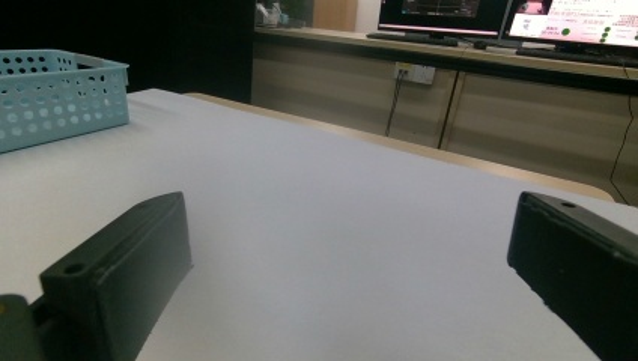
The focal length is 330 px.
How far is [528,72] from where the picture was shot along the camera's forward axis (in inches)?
38.14

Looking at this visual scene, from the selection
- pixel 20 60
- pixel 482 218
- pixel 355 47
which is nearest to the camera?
pixel 482 218

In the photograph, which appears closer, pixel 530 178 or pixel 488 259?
pixel 488 259

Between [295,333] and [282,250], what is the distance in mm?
73

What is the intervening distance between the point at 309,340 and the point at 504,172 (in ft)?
1.339

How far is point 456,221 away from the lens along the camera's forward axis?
0.983ft

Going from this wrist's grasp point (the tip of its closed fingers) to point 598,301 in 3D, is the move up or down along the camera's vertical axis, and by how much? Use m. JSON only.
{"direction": "down", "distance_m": 0.018}

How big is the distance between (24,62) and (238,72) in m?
0.923

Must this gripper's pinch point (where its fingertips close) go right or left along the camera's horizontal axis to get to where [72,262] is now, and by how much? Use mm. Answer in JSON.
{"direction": "left", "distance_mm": 48}

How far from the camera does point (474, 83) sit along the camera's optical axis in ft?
4.391

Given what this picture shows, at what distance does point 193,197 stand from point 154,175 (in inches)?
2.70

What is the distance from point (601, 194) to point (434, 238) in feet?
1.053

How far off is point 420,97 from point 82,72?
1290 mm

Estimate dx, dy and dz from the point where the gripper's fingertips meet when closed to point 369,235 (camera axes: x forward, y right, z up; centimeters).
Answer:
(16.2, 3.4, -4.0)

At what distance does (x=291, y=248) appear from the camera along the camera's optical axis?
0.253 metres

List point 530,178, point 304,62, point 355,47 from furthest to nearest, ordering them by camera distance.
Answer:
point 304,62
point 355,47
point 530,178

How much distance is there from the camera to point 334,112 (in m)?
1.627

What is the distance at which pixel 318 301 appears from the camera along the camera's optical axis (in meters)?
0.209

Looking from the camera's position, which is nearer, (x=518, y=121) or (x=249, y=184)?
(x=249, y=184)

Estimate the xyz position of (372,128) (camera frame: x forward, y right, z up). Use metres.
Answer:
(1.572, 0.258, 0.245)

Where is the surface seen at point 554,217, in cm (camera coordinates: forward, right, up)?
(7.7, 5.6, -0.9)

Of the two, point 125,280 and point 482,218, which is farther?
point 482,218

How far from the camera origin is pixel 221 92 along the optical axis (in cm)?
134.7

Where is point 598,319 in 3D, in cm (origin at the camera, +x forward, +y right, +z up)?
(6.6, 5.6, -2.8)

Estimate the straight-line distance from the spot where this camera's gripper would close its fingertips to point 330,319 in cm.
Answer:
11.5

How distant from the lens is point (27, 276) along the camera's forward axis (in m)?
0.212

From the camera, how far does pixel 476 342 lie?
0.619 ft
